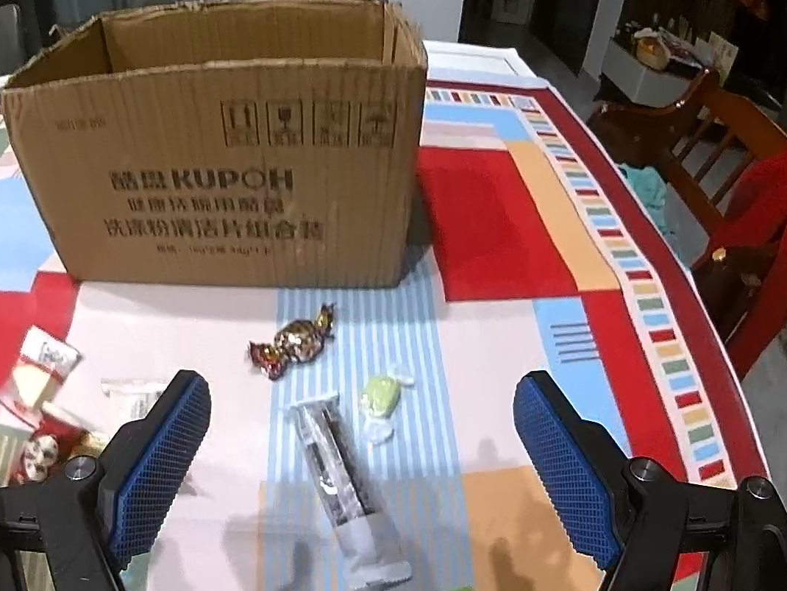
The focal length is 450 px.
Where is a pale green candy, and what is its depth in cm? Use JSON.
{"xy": [382, 393], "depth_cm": 23.4}
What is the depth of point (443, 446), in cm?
22.2
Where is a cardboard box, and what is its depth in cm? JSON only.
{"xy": [230, 140], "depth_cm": 20.8}
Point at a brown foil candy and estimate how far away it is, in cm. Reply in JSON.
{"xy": [300, 340], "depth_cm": 24.7}
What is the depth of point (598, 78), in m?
2.242
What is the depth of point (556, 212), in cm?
36.3
